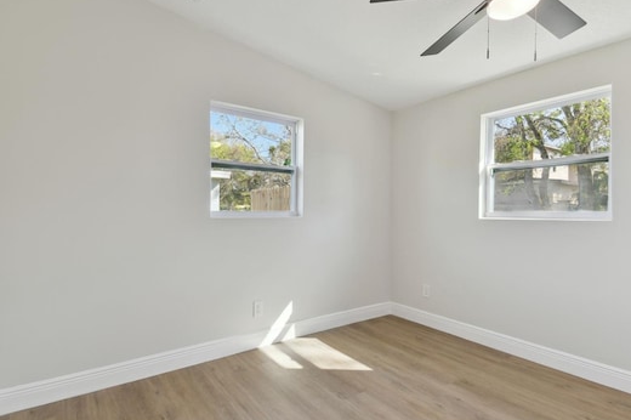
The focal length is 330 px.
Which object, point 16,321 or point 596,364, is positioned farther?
point 596,364

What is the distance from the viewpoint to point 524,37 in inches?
92.8

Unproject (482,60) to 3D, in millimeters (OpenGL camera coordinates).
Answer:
(1331, 1192, -2705)

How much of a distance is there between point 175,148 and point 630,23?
3.18m

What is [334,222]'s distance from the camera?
11.5 ft

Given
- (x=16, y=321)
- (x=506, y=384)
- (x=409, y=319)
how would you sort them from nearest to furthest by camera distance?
1. (x=16, y=321)
2. (x=506, y=384)
3. (x=409, y=319)

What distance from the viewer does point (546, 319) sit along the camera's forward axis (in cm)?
265

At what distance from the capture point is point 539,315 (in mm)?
2696

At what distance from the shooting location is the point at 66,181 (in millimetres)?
2140

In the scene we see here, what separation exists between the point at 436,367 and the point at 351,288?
1.26 m

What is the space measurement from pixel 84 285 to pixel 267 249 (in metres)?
1.40

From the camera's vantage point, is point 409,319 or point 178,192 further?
point 409,319

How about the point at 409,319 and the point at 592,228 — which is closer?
the point at 592,228

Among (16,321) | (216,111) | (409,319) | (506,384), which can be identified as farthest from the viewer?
(409,319)

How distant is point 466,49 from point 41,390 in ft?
12.3

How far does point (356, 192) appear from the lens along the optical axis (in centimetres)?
370

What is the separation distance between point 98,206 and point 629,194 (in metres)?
3.64

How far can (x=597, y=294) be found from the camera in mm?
2405

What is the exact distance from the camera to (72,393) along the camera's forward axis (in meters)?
2.10

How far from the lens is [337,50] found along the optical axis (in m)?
2.82

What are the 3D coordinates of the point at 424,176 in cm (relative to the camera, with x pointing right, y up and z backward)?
(119, 36, -365)

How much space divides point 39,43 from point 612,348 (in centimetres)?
435

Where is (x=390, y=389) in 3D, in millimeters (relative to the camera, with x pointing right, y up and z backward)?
(517, -1248, -2247)
